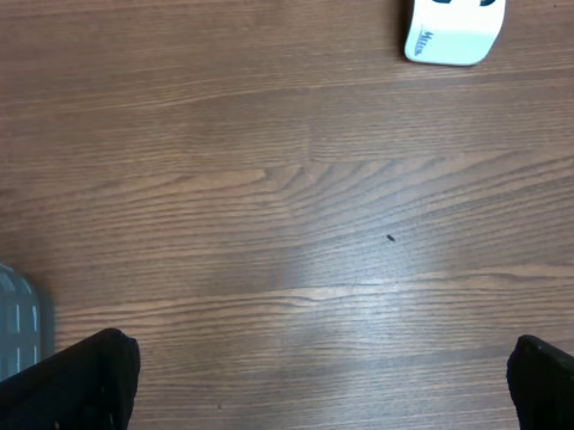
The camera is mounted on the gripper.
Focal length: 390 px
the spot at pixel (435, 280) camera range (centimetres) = 36.3
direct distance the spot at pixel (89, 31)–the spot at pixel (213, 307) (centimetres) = 34.0
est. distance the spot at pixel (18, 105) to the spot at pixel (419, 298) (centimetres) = 45.9
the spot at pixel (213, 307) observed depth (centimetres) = 36.9
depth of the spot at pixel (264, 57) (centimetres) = 43.2
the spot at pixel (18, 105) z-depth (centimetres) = 43.2
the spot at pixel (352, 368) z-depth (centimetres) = 34.8
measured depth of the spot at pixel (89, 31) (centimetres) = 45.2
